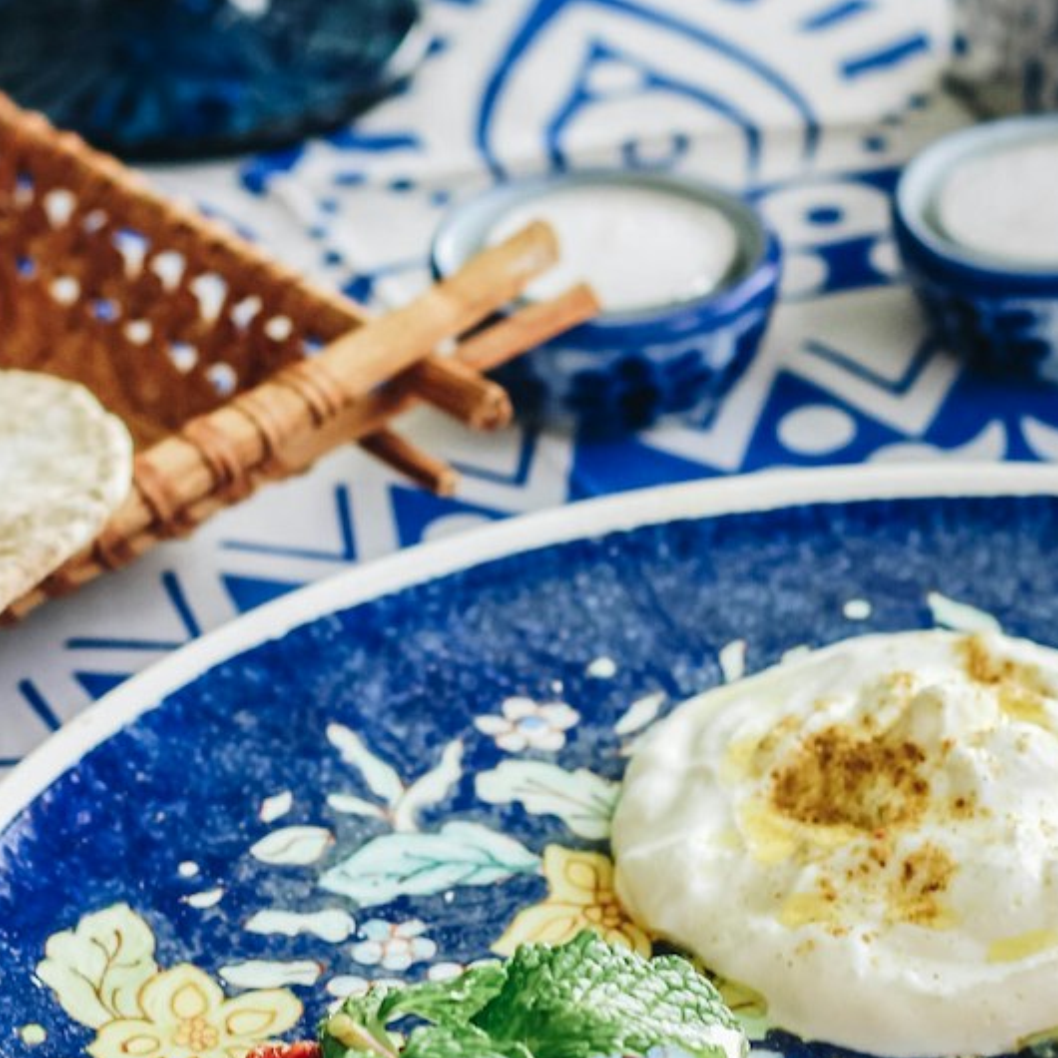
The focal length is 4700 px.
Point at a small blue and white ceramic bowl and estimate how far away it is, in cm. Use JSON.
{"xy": [643, 290], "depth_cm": 69.1}
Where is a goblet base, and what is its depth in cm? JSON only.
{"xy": [186, 40], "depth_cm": 78.9}
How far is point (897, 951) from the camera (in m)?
0.561
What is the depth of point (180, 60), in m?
0.786
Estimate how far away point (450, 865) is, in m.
0.592
